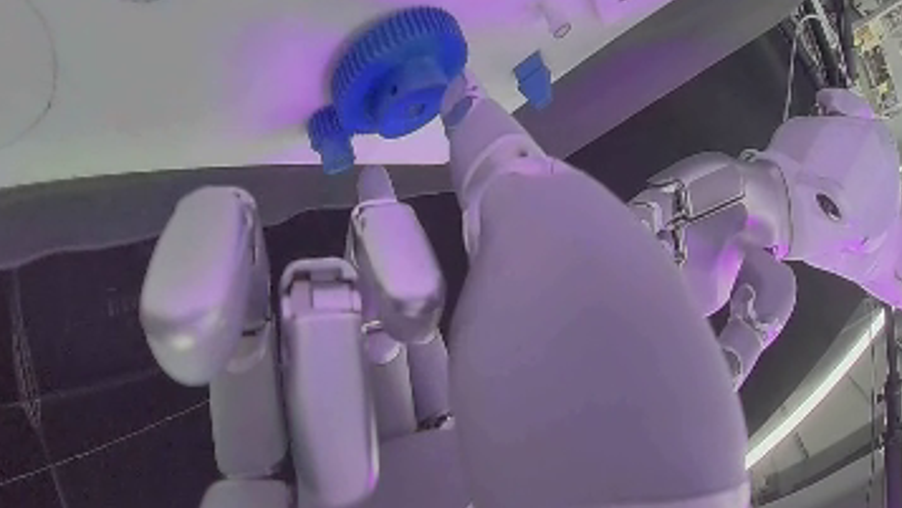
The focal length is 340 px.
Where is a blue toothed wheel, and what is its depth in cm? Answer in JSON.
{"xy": [395, 79], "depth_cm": 12.5}
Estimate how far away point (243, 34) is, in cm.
8.7
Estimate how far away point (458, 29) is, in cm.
13.4
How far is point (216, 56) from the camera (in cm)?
8.7
